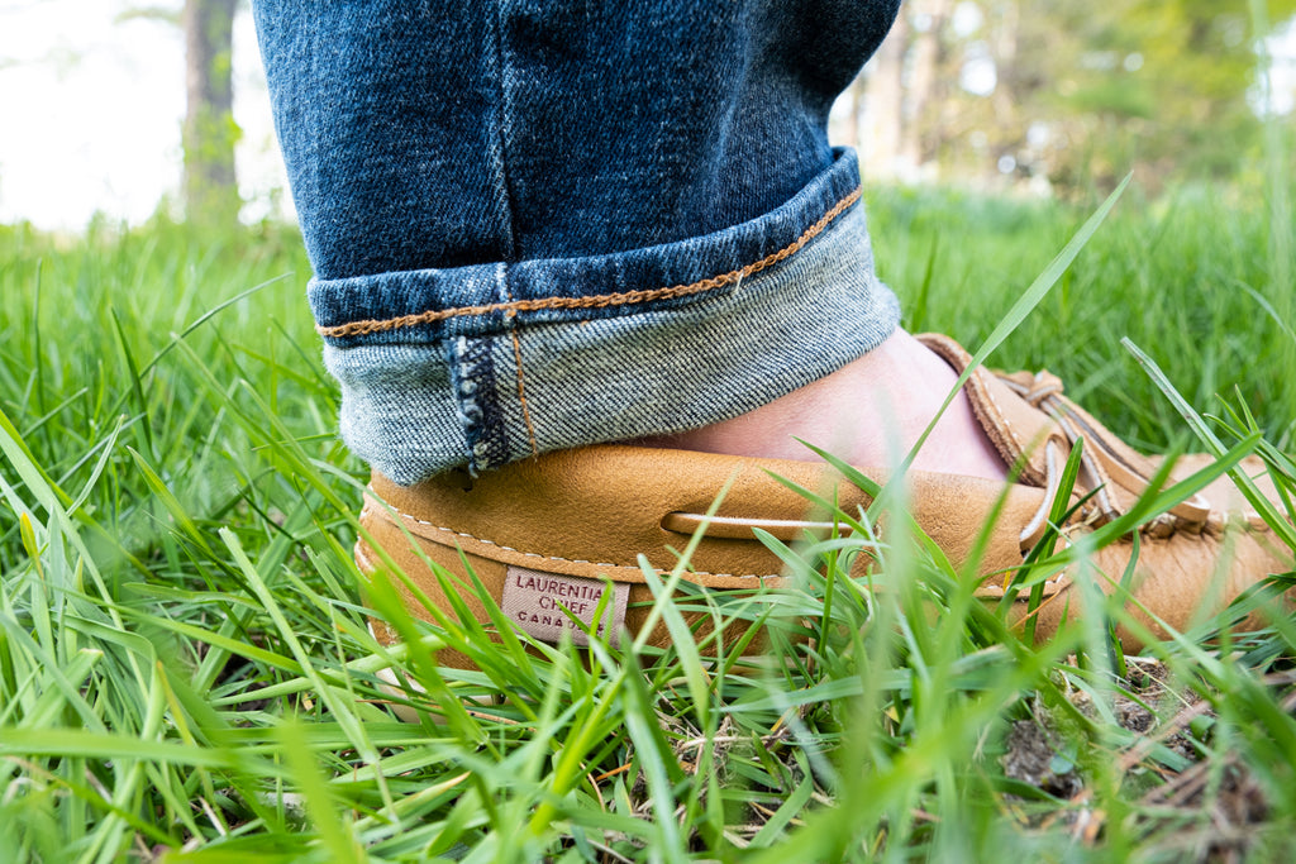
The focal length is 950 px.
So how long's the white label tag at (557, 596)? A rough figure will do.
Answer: I'd guess 4 cm.
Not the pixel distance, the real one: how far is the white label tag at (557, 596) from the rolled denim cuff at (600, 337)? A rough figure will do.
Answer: About 8 cm, straight-line.
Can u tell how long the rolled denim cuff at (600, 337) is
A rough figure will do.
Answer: Estimated 15 cm.
